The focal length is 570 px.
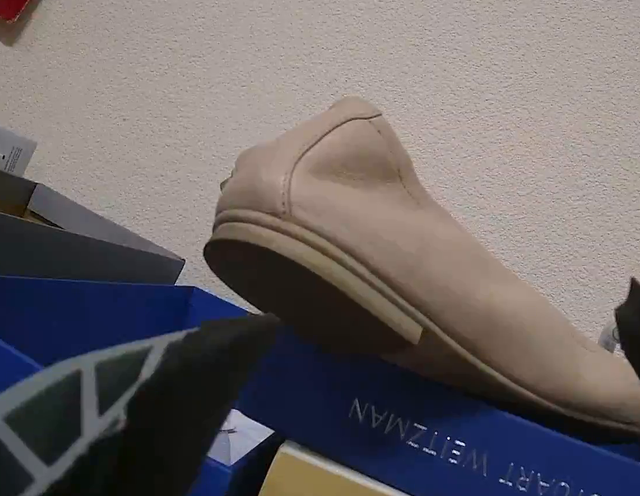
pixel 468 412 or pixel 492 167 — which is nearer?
pixel 468 412

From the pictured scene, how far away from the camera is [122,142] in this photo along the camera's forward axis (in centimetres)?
59.7

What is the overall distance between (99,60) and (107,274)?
12.14 inches

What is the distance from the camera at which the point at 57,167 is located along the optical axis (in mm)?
614

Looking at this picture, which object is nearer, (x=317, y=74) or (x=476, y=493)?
(x=476, y=493)

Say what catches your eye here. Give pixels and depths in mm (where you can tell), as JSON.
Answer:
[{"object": "blue lid", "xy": [514, 464], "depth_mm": 162}, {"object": "flats", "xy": [351, 244]}]

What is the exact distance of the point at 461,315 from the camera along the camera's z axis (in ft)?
0.504

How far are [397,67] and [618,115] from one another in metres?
0.217

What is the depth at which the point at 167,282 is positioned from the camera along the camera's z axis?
1.547ft

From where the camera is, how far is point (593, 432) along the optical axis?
17.2 cm

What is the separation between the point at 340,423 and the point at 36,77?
597 mm

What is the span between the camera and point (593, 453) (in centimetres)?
15.5

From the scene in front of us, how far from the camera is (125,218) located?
59.2 cm

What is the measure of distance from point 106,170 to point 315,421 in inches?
19.23

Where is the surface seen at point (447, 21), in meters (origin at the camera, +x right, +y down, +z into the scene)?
(0.117, -0.220, 0.520)

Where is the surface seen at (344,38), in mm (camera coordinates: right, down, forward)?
(19, -205, 544)

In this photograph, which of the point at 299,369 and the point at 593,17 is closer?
the point at 299,369

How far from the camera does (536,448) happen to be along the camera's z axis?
0.526 feet
